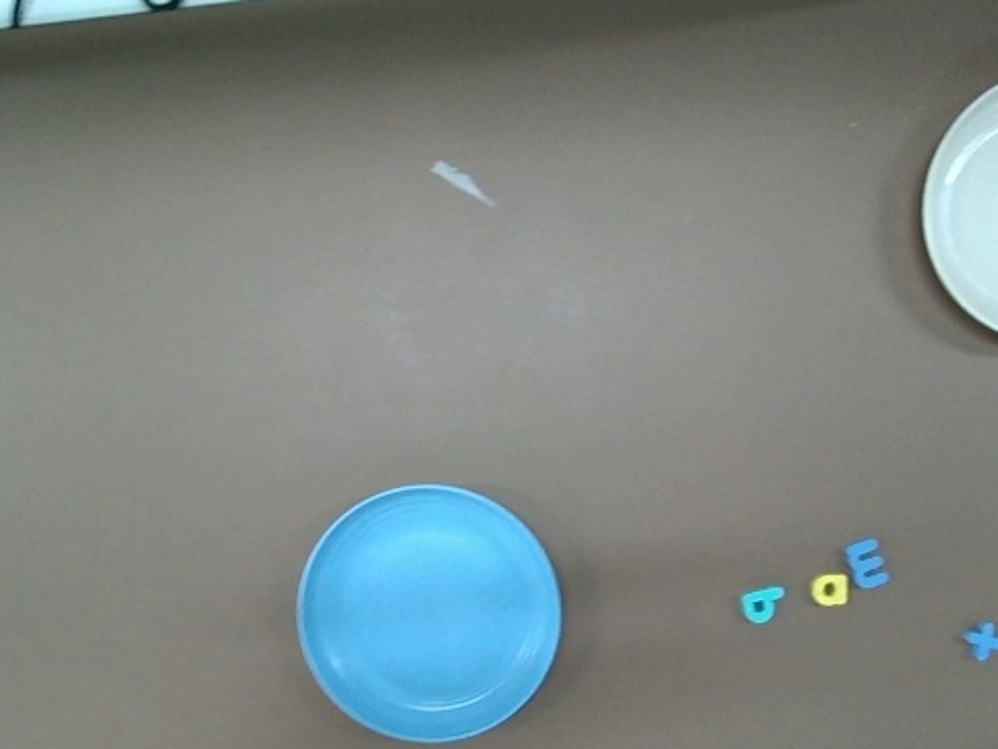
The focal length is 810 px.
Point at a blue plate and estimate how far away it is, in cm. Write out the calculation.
Pixel: (429, 615)
Edges: (297, 614), (562, 614)
Span in pixels = 562 − 297 = 265 px
True span ≈ 19.9 cm
Distance from the camera = focal length × true span / span in pixels = 810 × 19.9 / 265 = 60.8 cm
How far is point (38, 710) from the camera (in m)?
0.642
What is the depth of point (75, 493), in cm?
63.0
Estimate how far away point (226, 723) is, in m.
0.638
